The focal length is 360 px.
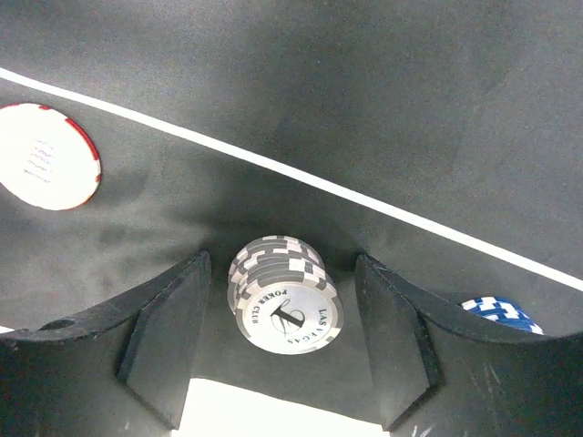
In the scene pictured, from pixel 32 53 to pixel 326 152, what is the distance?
0.100m

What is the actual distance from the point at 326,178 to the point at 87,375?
9.6 cm

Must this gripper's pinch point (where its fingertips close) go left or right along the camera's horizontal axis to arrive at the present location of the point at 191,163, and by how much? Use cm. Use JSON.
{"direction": "left", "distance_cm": 3.3}

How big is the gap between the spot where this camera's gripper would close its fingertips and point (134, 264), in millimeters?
64

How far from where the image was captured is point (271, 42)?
0.361 ft

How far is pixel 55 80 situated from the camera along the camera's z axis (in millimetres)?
116

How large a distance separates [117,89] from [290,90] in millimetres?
57

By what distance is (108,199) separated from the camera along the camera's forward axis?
138 mm

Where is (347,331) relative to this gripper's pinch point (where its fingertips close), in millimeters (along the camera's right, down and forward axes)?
(31, 36, 23)

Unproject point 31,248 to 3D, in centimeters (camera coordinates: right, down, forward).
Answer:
(-11.0, 1.3, 15.1)

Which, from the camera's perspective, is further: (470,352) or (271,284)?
(271,284)

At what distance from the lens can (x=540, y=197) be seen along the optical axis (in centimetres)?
13.4

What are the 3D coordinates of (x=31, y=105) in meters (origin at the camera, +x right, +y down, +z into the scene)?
(-0.087, -0.038, 0.119)

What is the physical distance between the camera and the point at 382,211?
0.455 feet

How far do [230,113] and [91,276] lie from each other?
0.098 meters

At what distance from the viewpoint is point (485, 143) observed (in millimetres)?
125

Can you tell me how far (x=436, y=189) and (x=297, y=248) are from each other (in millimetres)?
57

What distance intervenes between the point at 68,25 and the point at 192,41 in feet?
0.124

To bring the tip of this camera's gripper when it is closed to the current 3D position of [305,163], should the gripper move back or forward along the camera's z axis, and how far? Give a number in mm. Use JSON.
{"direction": "back", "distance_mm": 20}

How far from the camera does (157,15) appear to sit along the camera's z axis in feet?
0.350

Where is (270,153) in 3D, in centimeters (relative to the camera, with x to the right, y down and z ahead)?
(-0.7, -2.3, 12.8)

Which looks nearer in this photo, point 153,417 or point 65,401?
point 65,401

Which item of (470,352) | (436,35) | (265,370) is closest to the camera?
(470,352)

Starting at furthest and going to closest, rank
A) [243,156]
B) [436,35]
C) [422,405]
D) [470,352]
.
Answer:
[243,156]
[436,35]
[422,405]
[470,352]

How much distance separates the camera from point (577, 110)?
118mm

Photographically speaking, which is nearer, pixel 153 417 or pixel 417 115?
pixel 153 417

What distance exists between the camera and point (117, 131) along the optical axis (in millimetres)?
125
